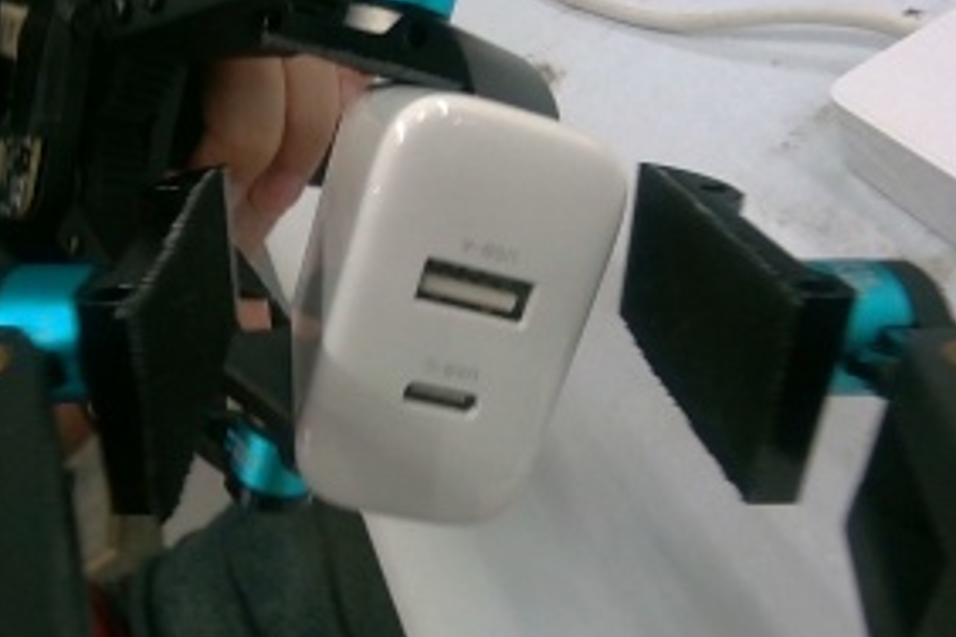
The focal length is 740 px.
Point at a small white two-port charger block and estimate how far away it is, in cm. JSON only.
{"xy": [476, 194], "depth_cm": 10.0}
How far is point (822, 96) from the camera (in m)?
0.25
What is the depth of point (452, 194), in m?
0.10
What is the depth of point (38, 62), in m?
0.15
